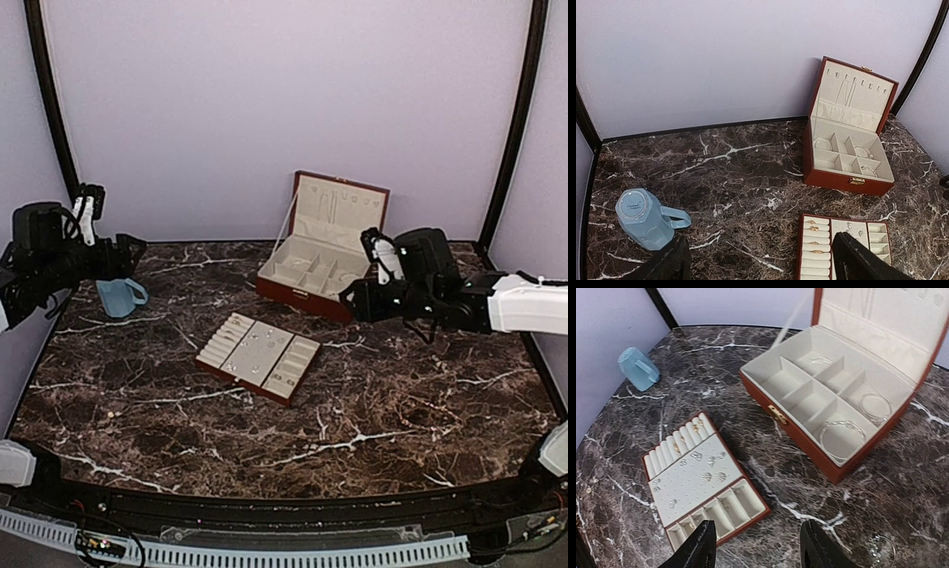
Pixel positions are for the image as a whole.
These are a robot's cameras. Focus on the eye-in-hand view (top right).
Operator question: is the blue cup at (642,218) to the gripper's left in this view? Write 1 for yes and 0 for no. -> 1
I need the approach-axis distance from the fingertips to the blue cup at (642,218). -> Around 10.3 centimeters to go.
